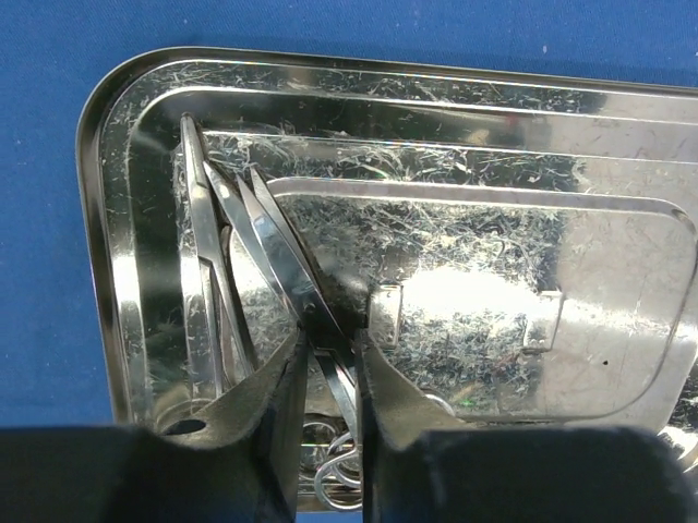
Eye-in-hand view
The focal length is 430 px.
Is the gap between the camera and the surface at (x=526, y=82) smaller than 6 cm? (yes/no)
no

What's the distance from my viewpoint to the surface at (x=160, y=59)? (Unit: centimetres) No need to be exact. Digits only.
12

In this picture, how far from the camera is the surface at (x=397, y=107)? (Unit: centimetres) No need to be exact. Digits only.
13

how far is the surface at (x=89, y=348) from the surface at (x=526, y=82) in real life
(Unit: centimetres) No need to be exact. Digits only.
17

Judging by depth only, is the surface at (x=89, y=348) nearer to the viewer than the surface at (x=283, y=391)? (yes/no)
no

How far into the scene is the surface at (x=514, y=80), counting from the camera? (Unit: centimetres) No need to be exact. Digits only.
13

